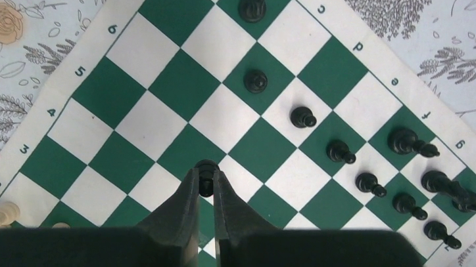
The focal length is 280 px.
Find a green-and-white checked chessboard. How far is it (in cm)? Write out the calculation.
Pixel: (146, 107)
Edge pixels: (30, 111), (469, 130)
Size in the image = sqrt((469 - 30)**2 + (130 - 111)**2) = 439 px
Physical size ~ 32.3 cm
Distance from the camera = focal length * physical size / size in the image = 280 * 32.3 / 439 = 20.6 cm
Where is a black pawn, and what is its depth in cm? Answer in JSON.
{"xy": [434, 228], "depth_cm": 22.2}
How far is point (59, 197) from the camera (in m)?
0.215
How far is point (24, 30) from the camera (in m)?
0.190
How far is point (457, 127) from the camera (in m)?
0.209
